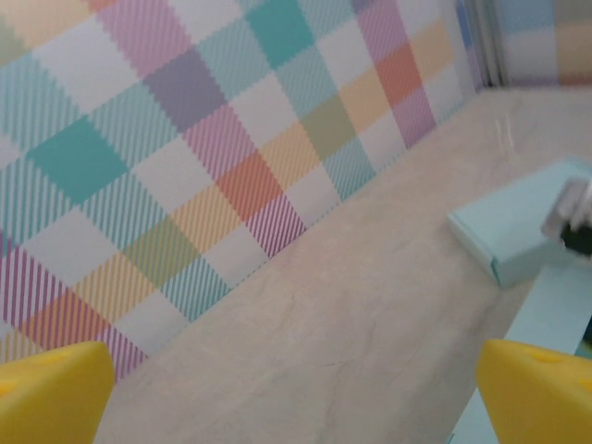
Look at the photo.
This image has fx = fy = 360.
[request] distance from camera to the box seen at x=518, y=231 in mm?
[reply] 378 mm
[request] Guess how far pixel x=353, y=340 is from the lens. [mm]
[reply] 424 mm
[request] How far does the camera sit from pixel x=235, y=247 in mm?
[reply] 622 mm
